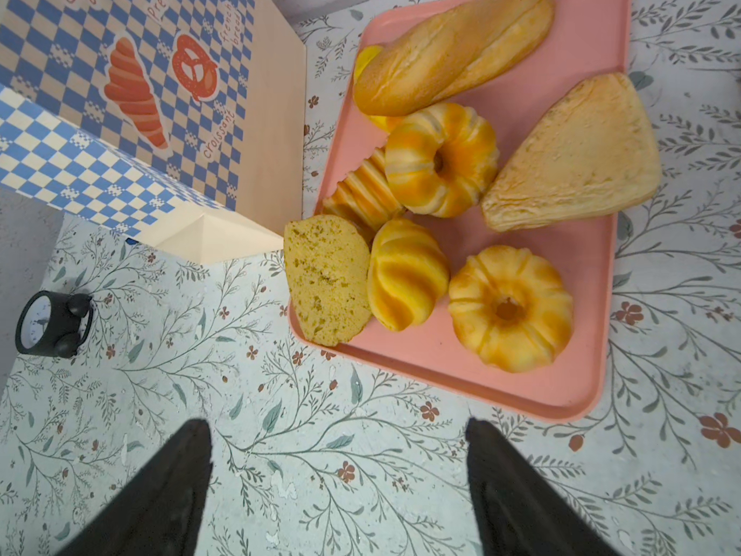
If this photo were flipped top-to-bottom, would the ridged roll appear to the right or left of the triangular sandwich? left
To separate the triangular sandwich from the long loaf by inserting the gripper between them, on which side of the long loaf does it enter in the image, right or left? right
